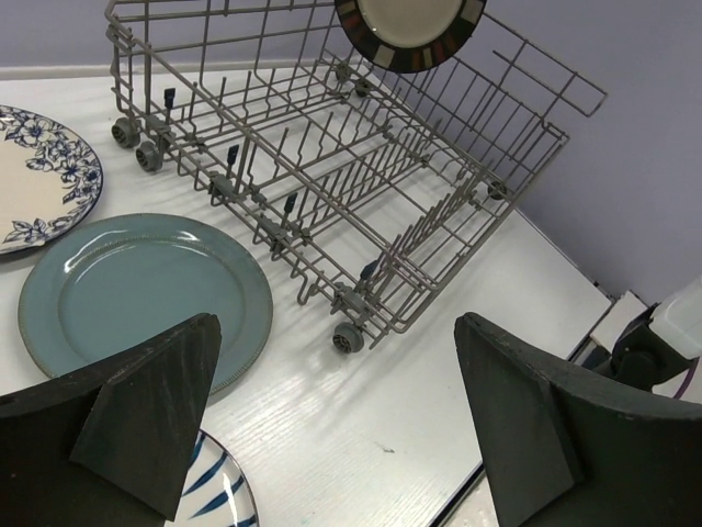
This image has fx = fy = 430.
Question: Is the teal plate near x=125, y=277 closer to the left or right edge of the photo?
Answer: Left

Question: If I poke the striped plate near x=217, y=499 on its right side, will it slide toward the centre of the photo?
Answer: No

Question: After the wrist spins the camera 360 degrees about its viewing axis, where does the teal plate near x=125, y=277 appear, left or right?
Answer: Left

